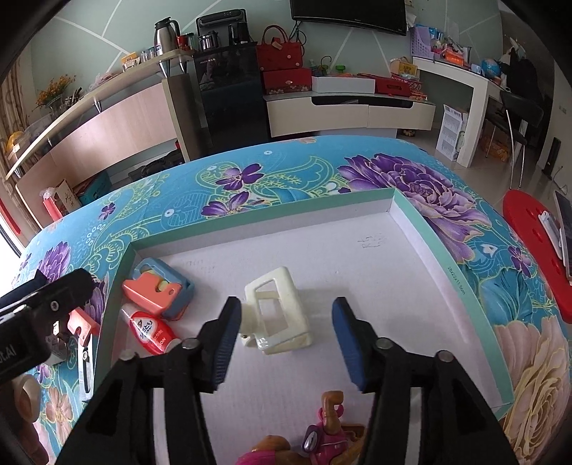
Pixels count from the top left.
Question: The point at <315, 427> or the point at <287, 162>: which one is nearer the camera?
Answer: The nearer one is the point at <315, 427>.

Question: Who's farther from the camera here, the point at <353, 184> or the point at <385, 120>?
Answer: The point at <385, 120> is more distant.

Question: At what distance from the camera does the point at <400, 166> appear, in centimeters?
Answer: About 28.2 centimetres from the camera.

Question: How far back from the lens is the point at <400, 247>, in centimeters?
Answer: Depth: 18.9 centimetres.

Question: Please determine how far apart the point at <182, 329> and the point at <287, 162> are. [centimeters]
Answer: It's about 25.4 centimetres.

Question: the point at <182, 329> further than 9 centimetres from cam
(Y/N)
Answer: Y

